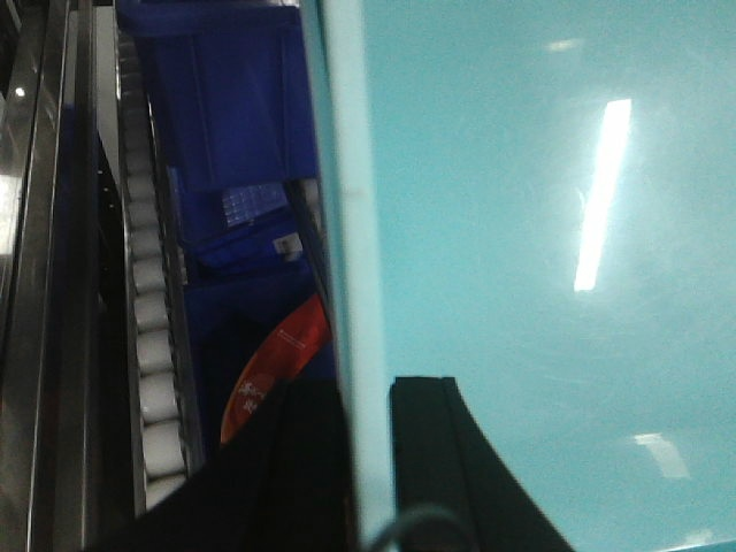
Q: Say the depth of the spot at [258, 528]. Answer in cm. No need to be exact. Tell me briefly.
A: It's roughly 7 centimetres from the lens.
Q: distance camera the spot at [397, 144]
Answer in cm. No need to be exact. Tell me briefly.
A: It's 20 centimetres away.
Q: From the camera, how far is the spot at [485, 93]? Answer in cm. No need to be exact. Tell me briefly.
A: 19 centimetres, roughly.
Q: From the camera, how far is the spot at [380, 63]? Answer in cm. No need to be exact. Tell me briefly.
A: About 20 centimetres.
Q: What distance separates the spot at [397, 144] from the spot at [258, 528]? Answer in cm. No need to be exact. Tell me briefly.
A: Somewhere around 15 centimetres.
